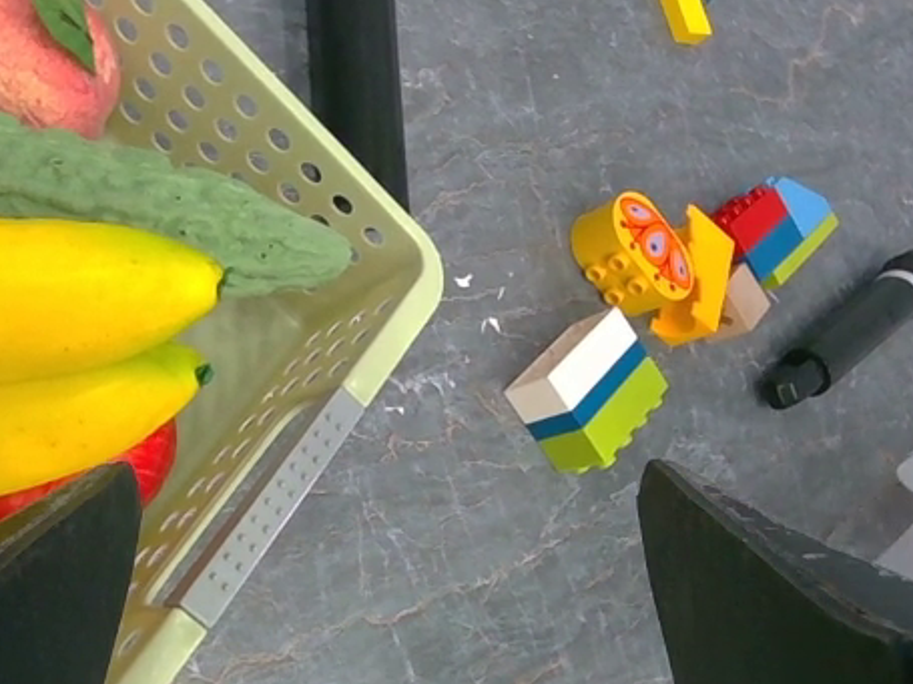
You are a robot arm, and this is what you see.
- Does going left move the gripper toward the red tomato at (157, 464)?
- yes
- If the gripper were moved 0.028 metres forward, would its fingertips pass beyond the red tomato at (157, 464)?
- no
